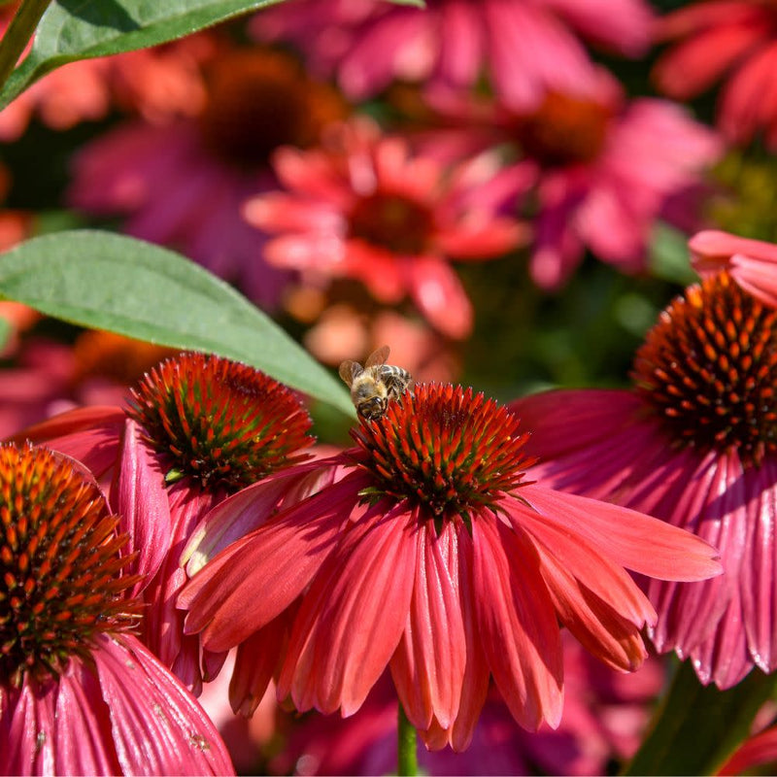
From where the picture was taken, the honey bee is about 37.0 cm away.
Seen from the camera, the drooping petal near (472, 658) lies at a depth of 32.2 cm.
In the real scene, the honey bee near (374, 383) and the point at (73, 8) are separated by 9.0 cm, point to point.
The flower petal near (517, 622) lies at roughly 32.2 cm from the camera.
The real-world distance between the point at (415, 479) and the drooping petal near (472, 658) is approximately 3.9 cm.
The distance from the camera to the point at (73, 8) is 33.7 cm.
